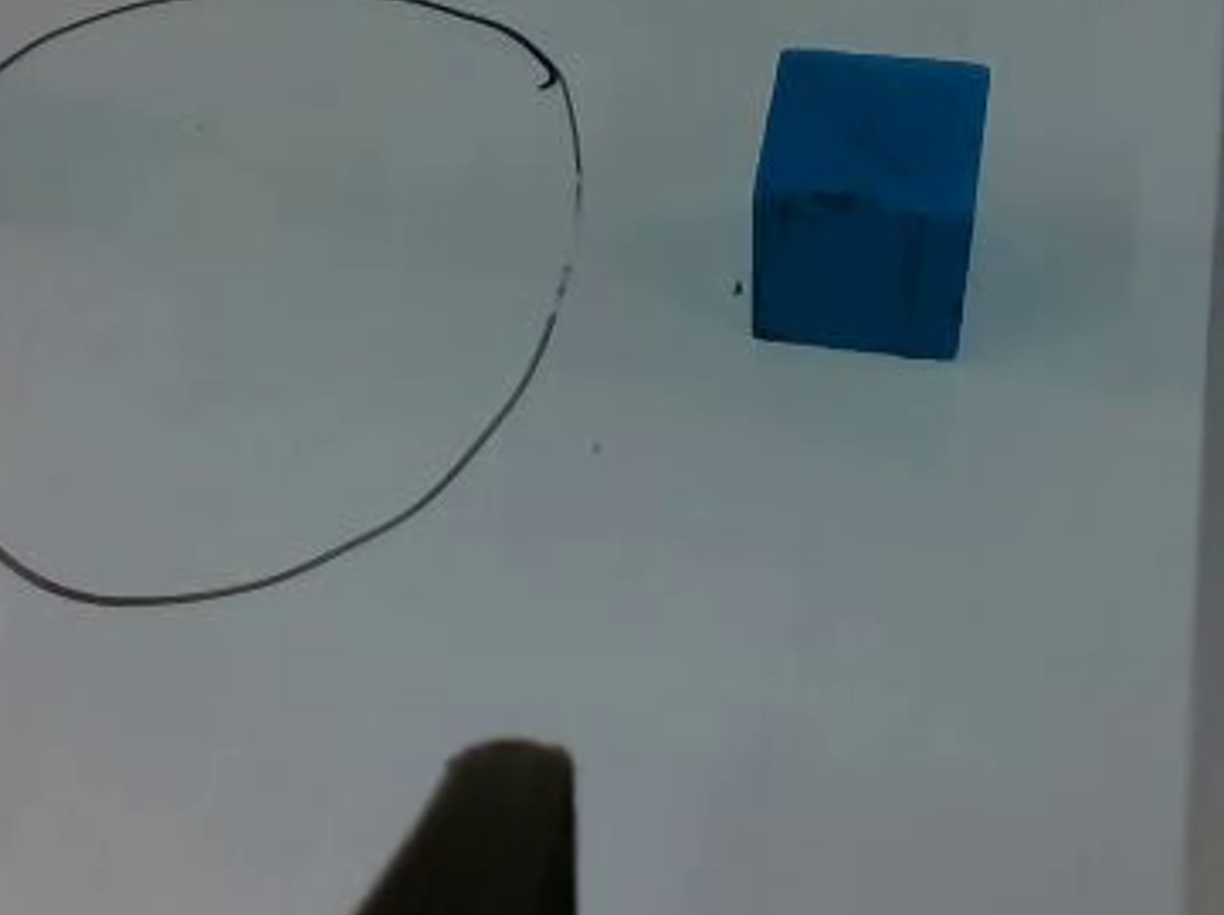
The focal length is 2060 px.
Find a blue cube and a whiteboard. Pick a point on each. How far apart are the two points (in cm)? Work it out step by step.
Blue cube: at (873, 137), depth ≈ 45.2 cm
Whiteboard: at (873, 635), depth ≈ 43.0 cm
Gap in the image plane ≈ 10.6 cm
Depth gap = 45.2 - 43.0 = 2.2 cm
Distance = √(gap in the image plane² + depth gap²) = √(10.6² + 2.2²) = 10.8 cm
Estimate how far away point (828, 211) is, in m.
0.445
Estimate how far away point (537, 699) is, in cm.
42.5
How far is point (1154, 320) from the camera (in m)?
0.482
